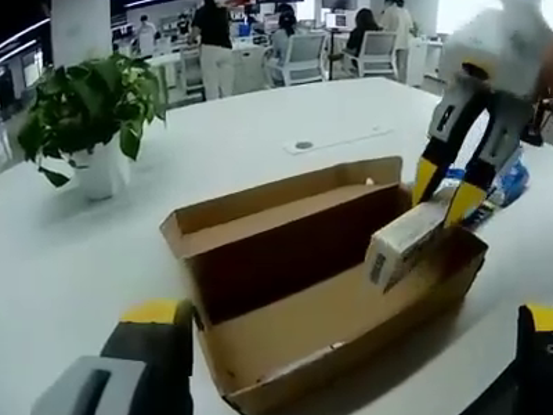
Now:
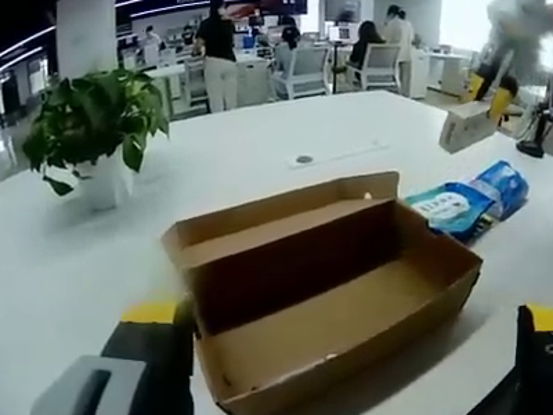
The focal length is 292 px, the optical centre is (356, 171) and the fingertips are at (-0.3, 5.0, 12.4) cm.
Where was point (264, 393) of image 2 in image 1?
[270, 385]
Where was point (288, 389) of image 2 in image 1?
[293, 380]
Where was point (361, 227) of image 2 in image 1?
[364, 212]
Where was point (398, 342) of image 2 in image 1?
[403, 330]
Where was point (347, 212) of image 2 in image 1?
[349, 197]
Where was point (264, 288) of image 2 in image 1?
[267, 276]
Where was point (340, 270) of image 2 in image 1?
[343, 256]
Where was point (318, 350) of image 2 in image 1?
[324, 339]
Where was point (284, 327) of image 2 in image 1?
[288, 315]
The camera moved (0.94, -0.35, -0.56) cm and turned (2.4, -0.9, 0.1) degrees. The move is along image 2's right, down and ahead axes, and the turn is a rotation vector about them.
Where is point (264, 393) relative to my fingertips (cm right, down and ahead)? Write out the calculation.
In image 1: (270, 385)
Lens distortion: too large to triangulate
Depth ≈ 16.8 cm
Right of the camera ≈ -7.1 cm
Down from the camera ≈ 17.0 cm
Offset = (right, down, depth) - fingertips = (-7.1, 17.0, 16.8) - (-0.3, 5.0, 12.4) = (-6.8, 12.0, 4.4) cm
Is that point where the fingertips would close? no
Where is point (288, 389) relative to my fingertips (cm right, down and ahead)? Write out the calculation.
In image 1: (293, 380)
Lens distortion: too large to triangulate
Depth ≈ 18.2 cm
Right of the camera ≈ -5.5 cm
Down from the camera ≈ 17.4 cm
Offset = (right, down, depth) - fingertips = (-5.5, 17.4, 18.2) - (-0.3, 5.0, 12.4) = (-5.2, 12.4, 5.8) cm
Is that point where the fingertips would close? no
